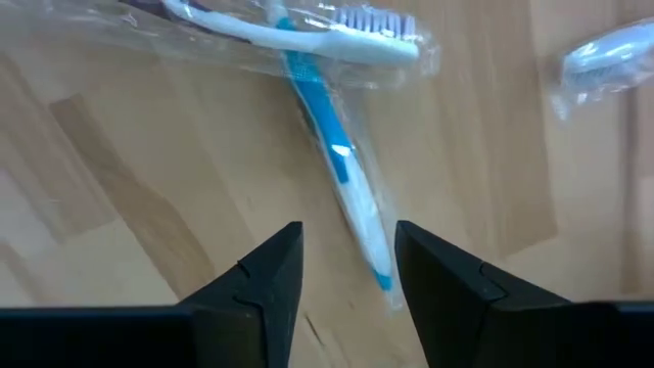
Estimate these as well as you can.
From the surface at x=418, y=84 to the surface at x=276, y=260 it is 88 millimetres.
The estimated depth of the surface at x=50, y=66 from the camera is 111 millimetres.
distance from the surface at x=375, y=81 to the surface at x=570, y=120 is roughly 86 millimetres
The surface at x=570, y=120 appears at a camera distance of 139 millimetres.
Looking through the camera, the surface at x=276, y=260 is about 77 millimetres away.
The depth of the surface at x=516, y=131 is 138 millimetres.
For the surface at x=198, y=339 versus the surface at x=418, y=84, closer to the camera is the surface at x=198, y=339.
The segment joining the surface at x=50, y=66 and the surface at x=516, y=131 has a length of 175 millimetres.
